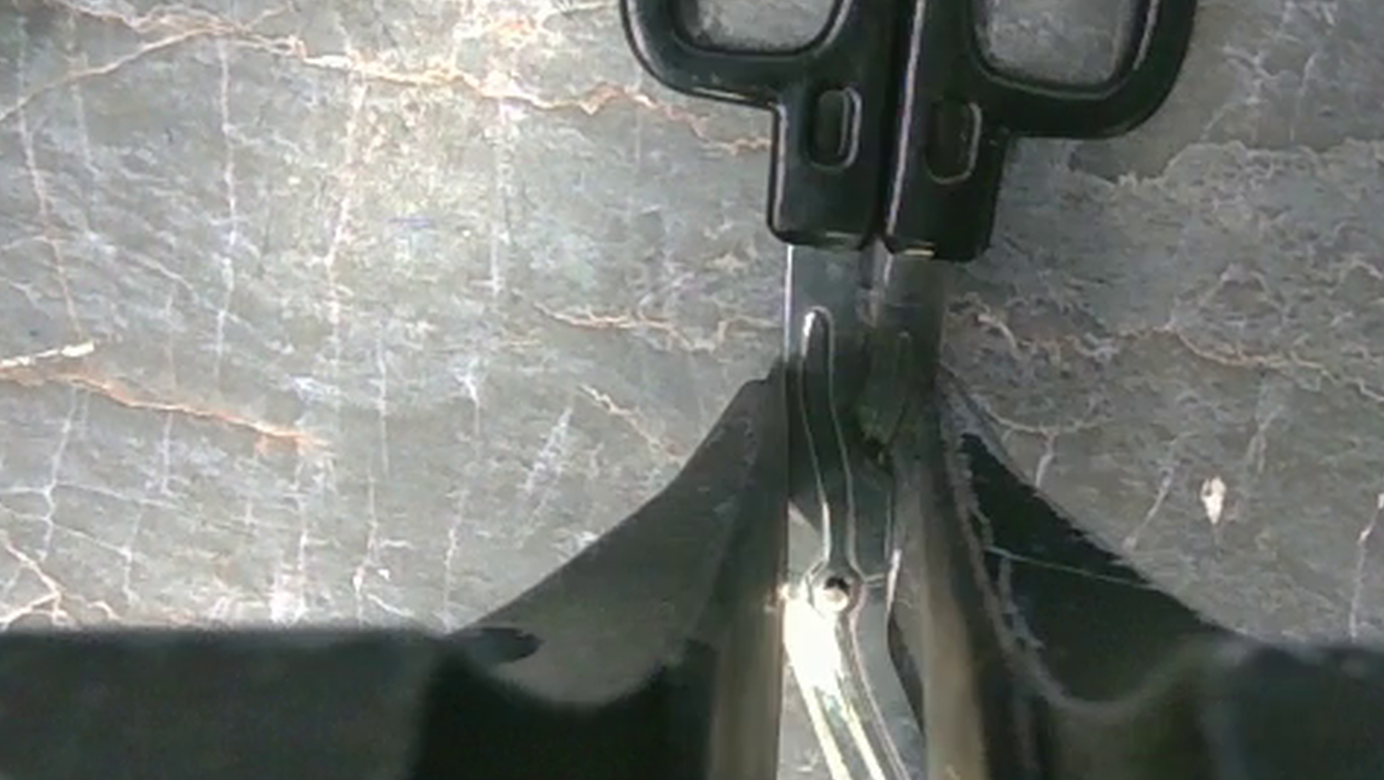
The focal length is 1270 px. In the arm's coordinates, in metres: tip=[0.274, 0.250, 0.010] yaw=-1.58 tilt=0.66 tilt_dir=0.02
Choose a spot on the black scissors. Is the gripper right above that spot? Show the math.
Black scissors: at (894, 103)
Going straight down, the gripper lands at: (853, 401)
Error right in the image ≈ 0.005 m
Error up in the image ≈ 0.035 m
Image right, in the arm's axes = (cos(yaw), sin(yaw)) = (cos(-1.58), sin(-1.58)) = (-0.009, -1.000)
Image up, in the arm's axes = (-sin(yaw), cos(yaw)) = (1.000, -0.009)
Move = error right × image right + error up × image up = 0.005 × (-0.009, -1.000) + 0.035 × (1.000, -0.009) = (0.035, -0.005) m
New position = tip + move = (0.274, 0.250) + (0.035, -0.005) = (0.309, 0.245) m
Length of the move = √(0.035² + (-0.005)²) = 0.035 m
Lined up (within 0.02 m)? 0.035 ≥ 0.02, so no
